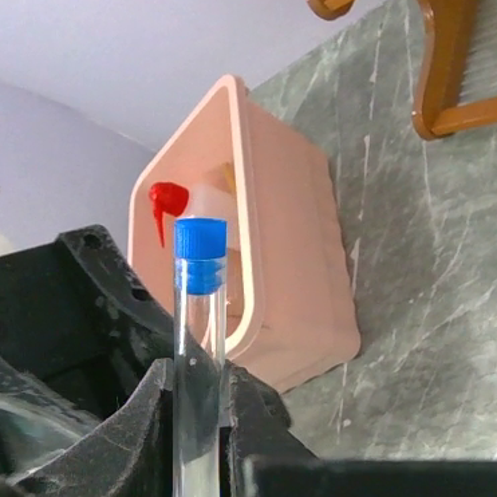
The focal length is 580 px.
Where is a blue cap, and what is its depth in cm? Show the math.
Position in the image: (197, 233)
Opposite edges: (174, 239), (225, 239)
Size in pixels = 225 − 174 = 51 px
True size ≈ 1.2 cm
Distance from the camera = focal length × true size / size in pixels = 580 × 1.2 / 51 = 13.6 cm
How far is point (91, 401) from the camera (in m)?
0.22
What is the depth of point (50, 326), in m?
0.22
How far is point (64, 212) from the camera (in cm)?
95.2
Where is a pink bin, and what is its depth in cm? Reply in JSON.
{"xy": [292, 334], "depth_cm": 46.1}
